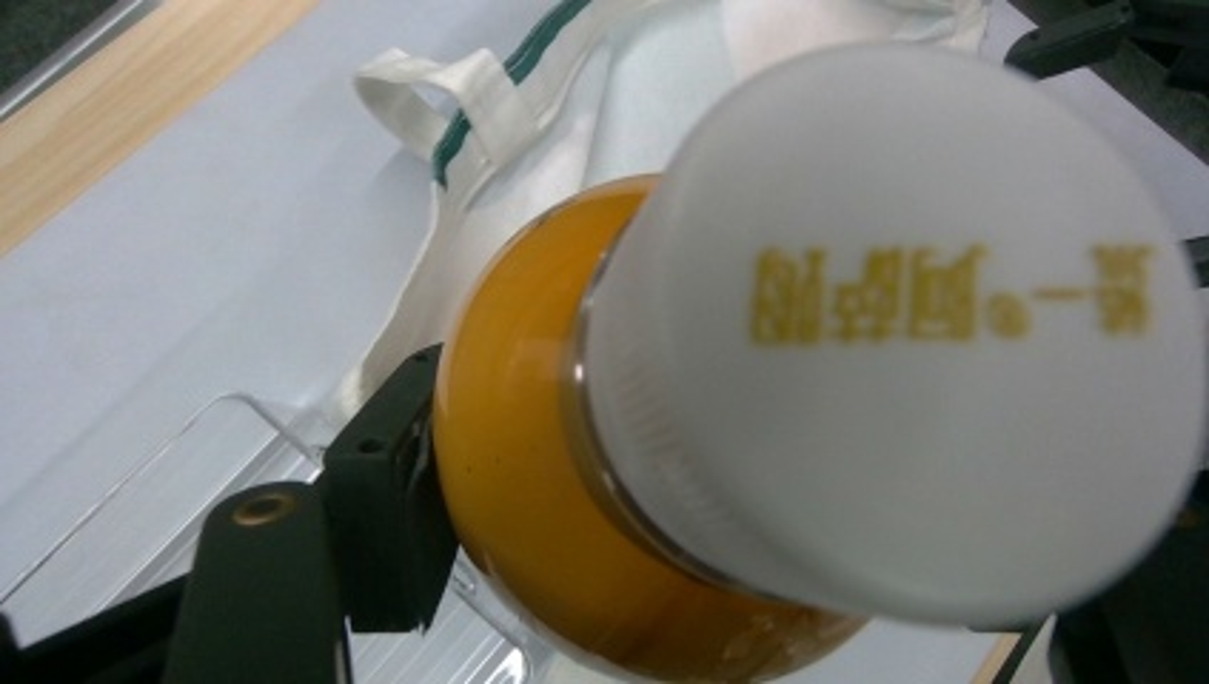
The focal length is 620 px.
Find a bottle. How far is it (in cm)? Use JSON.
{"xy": [828, 411], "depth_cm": 4.4}
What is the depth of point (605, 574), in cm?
7.5
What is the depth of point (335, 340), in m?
0.310
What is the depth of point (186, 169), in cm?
31.7
